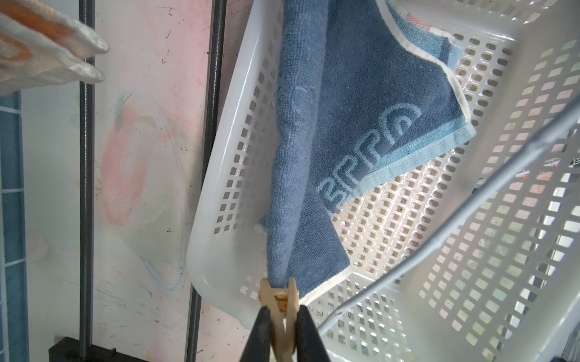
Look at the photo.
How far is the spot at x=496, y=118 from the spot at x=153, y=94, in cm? 39.4 centimetres
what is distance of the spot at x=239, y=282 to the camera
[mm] 181 millimetres
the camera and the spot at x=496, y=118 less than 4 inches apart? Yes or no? No
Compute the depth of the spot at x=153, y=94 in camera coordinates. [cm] 26.2 centimetres
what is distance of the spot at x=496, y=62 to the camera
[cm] 20.4 centimetres
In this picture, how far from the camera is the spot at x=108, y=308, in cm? 31.6 centimetres
